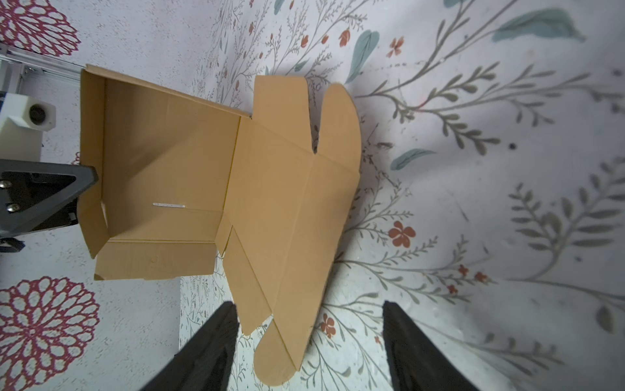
Query: What's the left-right and up-down distance between where the gripper is pointing and the cardboard at pixel (174, 150)?
Result: Left by 17.9 cm / up by 0.6 cm.
Query: How far must the jaws travel forward to reach the level of the cardboard at pixel (174, 150)?
Result: 21.3 cm.
